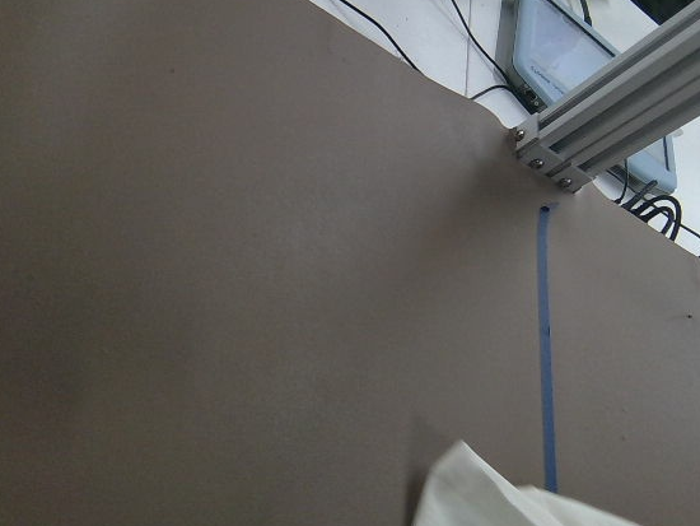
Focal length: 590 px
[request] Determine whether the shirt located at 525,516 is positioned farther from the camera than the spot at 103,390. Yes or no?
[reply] Yes.
